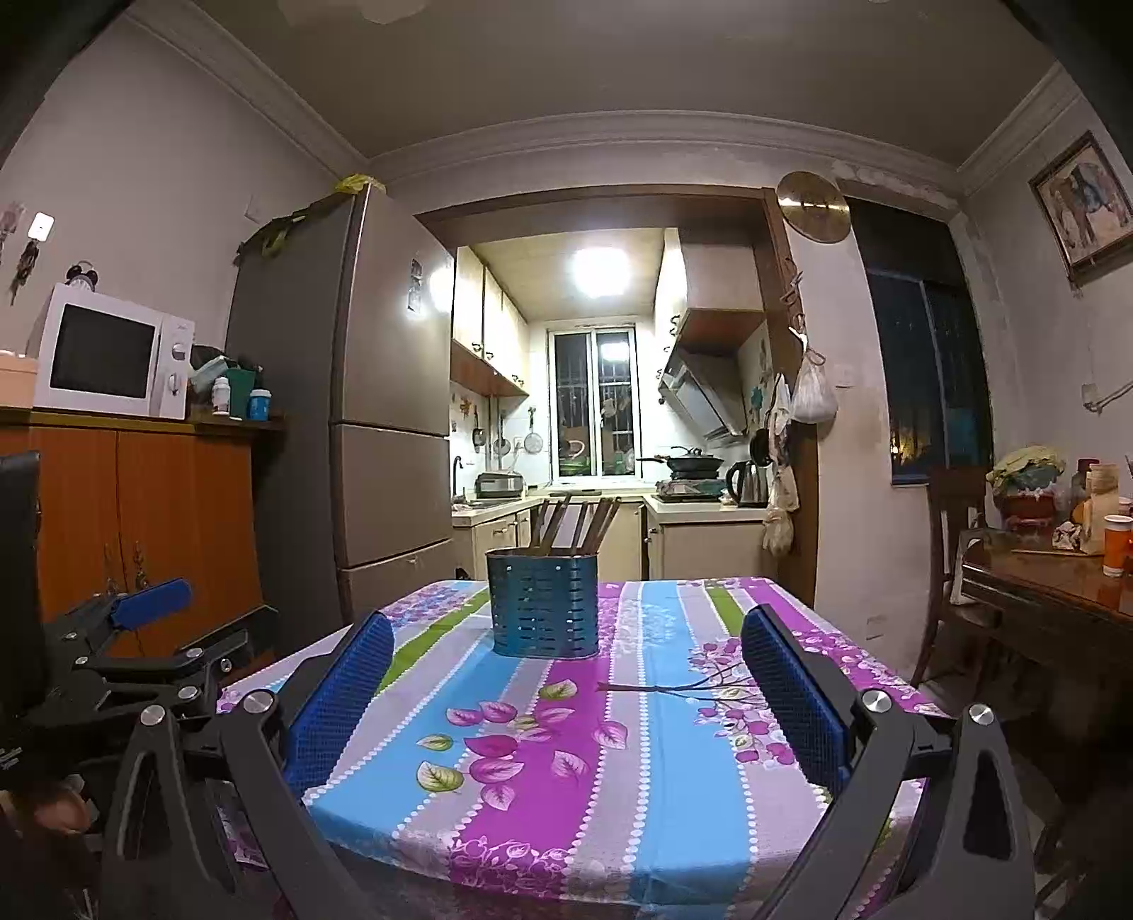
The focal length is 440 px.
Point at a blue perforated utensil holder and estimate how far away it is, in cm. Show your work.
Position in the image: (544, 599)
Edge pixels: (491, 605), (596, 603)
Apparent size = √((596 - 491)² + (605 - 603)²) = 105 px
Actual size ≈ 14.1 cm
Depth = focal length × actual size / apparent size = 440 × 14.1 / 105 = 59.1 cm
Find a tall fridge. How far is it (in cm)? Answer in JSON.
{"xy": [344, 320], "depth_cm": 93.7}
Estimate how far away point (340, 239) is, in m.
0.953
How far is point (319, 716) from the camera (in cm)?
7.3
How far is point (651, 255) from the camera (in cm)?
249.9
